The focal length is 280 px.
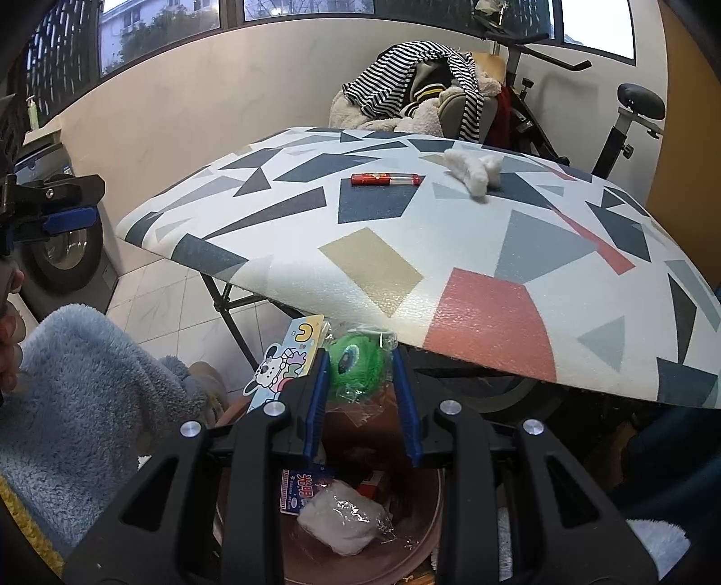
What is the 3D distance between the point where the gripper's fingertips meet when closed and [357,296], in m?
0.060

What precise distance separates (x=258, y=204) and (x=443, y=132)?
24.60 inches

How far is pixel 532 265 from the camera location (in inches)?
7.50

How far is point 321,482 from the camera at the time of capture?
1.094ft

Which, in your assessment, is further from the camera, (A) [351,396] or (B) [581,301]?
(B) [581,301]

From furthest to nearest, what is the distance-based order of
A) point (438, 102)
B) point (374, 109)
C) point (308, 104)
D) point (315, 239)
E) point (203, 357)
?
1. point (308, 104)
2. point (374, 109)
3. point (203, 357)
4. point (438, 102)
5. point (315, 239)

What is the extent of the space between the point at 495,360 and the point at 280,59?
1.280 meters

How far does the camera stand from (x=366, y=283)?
0.187 metres

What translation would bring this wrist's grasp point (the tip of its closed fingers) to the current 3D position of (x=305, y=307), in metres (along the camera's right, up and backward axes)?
(-0.039, 0.024, -0.055)

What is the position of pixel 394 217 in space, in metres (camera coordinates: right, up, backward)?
(0.030, 0.066, -0.253)

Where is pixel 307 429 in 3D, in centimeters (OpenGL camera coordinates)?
(-1.5, -4.0, -7.1)

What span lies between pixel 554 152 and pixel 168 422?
132.9 cm

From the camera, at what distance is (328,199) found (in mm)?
293

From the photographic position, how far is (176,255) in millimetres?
246

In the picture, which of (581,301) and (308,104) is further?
(308,104)

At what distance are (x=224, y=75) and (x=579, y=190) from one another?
1.252m

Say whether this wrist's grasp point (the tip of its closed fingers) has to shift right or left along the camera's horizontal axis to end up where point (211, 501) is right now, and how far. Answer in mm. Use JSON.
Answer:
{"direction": "left", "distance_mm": 41}

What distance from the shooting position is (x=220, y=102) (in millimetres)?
854

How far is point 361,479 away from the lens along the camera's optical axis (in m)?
0.351

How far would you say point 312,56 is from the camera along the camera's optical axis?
0.862m

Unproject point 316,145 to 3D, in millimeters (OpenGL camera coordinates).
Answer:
(-95, 301, -523)

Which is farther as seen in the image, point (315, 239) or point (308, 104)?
point (308, 104)

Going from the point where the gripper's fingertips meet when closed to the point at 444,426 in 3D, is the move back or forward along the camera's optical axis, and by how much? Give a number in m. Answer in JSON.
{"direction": "back", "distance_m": 0.057}

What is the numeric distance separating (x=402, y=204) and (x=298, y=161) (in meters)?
0.253

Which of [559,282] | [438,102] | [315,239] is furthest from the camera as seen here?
[438,102]

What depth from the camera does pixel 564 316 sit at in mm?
149

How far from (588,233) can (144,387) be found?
0.557 meters
